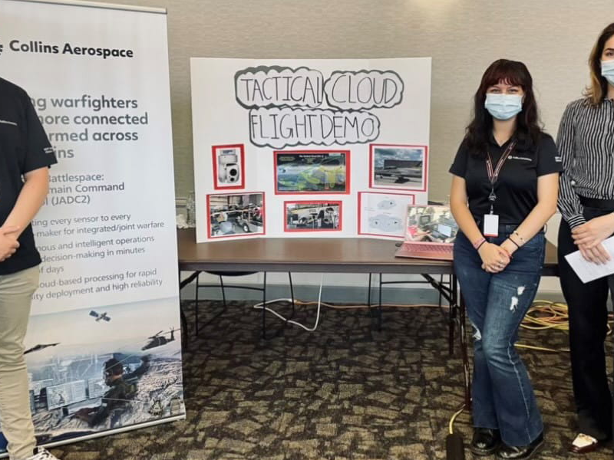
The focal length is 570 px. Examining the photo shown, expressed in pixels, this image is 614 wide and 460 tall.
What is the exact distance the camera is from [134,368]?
2.63 m

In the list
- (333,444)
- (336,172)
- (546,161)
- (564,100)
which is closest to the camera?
(546,161)

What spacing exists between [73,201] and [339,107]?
4.95 feet

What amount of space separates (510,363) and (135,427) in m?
1.67

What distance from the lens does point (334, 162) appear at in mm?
3226

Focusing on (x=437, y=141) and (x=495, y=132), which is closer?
(x=495, y=132)

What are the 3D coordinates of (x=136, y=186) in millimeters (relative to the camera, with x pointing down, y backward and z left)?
(-189, -2514, 742)

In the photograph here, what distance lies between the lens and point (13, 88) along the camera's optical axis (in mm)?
2040

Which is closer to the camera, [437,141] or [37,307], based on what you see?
[37,307]

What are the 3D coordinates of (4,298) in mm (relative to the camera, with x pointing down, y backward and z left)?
(241, -2051, 1058)

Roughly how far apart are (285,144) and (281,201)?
32 cm

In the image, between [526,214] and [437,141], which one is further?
[437,141]

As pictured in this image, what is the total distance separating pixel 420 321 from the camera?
405 centimetres

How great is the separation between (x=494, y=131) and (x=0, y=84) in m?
1.81

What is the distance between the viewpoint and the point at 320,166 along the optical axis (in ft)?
10.6

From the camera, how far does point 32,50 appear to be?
2.27m

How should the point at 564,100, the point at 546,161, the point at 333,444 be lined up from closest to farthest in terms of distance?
the point at 546,161, the point at 333,444, the point at 564,100

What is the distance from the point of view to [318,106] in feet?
10.5

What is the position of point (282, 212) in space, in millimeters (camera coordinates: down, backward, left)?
(-99, -3266, 140)

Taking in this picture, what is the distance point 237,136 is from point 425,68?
1.10 metres

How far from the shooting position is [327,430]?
2.61 meters

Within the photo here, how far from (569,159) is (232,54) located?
8.86 ft

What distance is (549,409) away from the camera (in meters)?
2.74
